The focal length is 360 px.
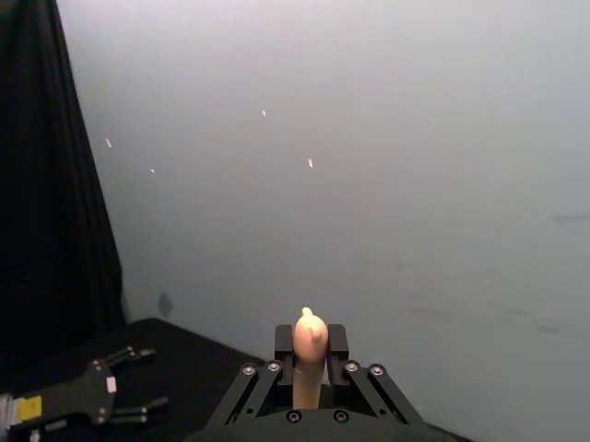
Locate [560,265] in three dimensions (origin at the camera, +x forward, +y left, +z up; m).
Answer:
(0.358, -0.267, -0.044)

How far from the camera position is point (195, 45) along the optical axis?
0.63 metres

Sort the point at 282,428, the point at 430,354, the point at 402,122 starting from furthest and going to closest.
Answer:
the point at 430,354 → the point at 402,122 → the point at 282,428

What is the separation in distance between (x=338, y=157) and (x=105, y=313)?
837 millimetres

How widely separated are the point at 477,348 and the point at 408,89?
1.034ft

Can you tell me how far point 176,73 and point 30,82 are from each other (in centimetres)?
48.3

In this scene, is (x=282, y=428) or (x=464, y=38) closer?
(x=282, y=428)

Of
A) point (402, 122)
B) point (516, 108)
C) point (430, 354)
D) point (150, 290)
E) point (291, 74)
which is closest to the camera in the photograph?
point (516, 108)

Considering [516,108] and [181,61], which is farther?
[181,61]

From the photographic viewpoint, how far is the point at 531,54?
13.34 inches

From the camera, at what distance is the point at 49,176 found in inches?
36.45

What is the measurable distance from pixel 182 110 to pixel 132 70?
190mm

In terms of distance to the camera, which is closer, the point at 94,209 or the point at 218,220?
the point at 218,220

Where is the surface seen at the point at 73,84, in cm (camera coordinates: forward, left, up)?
(93.1, 56.9, 35.6)

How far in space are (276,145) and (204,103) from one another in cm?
18.2

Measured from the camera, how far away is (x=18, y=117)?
34.36 inches

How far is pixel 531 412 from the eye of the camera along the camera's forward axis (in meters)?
0.40

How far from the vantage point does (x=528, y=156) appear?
357 millimetres

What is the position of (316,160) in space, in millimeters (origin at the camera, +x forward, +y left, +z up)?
(517, -34, 86)

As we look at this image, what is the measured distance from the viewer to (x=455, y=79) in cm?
38.4

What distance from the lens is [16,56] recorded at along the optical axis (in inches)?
33.89

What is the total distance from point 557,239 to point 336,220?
257 millimetres

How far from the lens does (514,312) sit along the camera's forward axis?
1.291 feet
